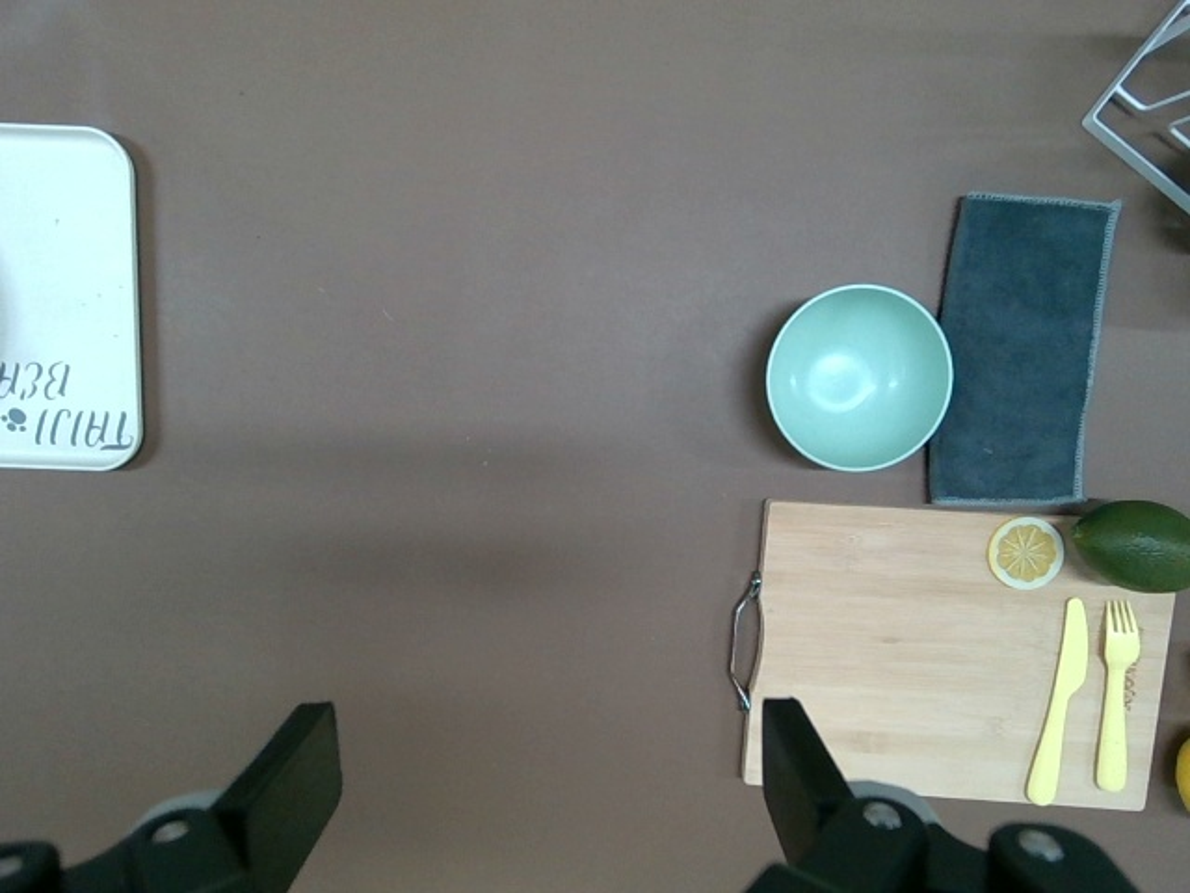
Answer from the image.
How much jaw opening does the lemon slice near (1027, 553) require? That'd be about 58 mm.
